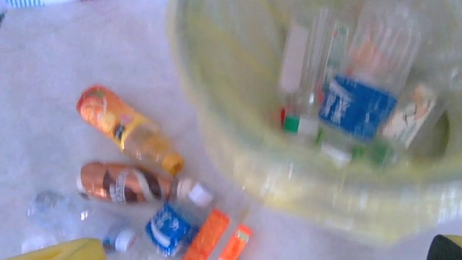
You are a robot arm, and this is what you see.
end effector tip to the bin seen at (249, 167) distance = 81 millimeters
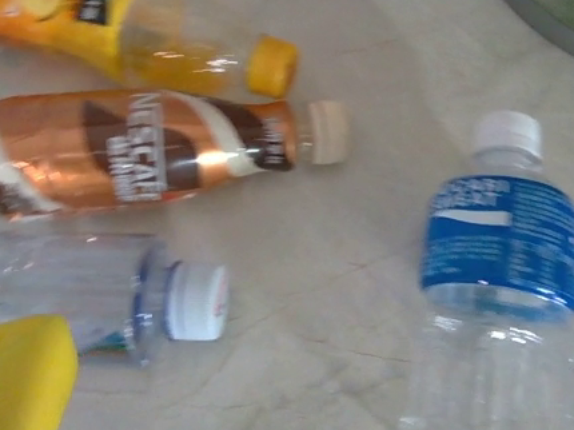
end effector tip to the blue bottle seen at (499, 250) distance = 122 millimeters
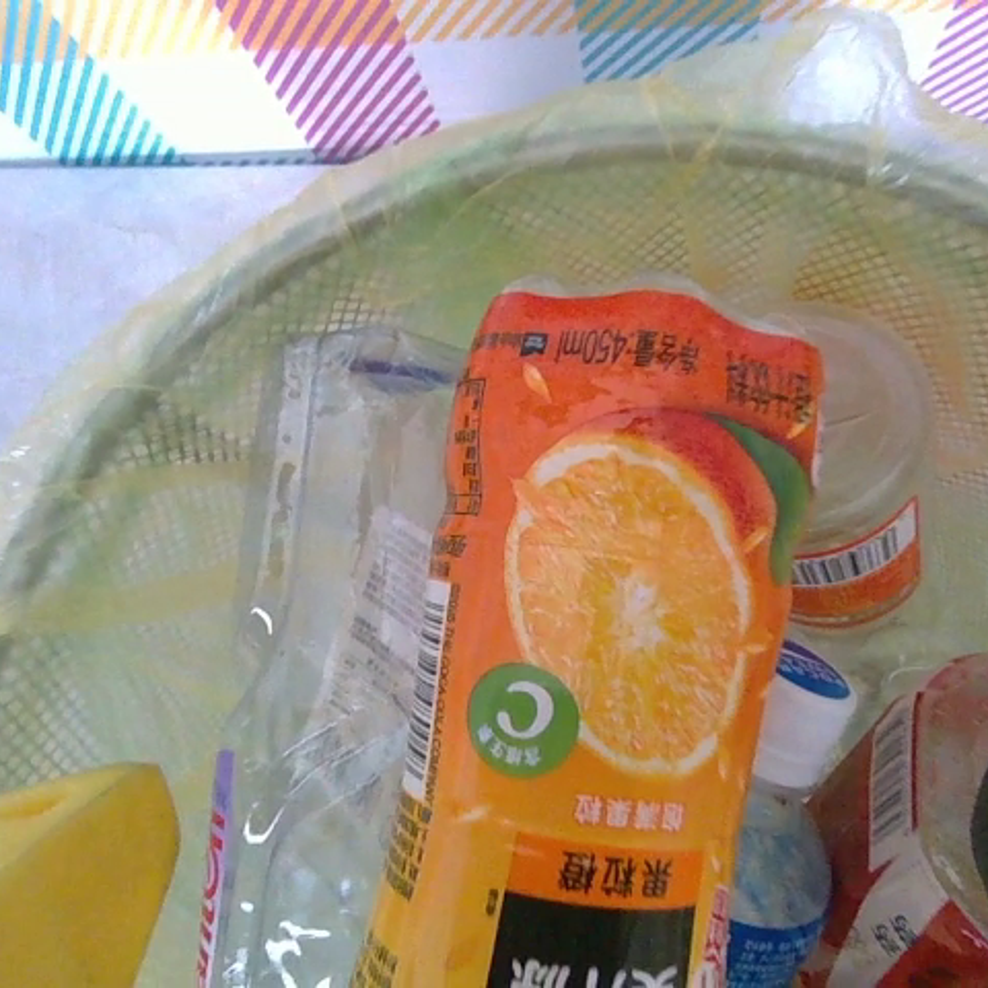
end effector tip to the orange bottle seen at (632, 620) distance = 28 millimeters
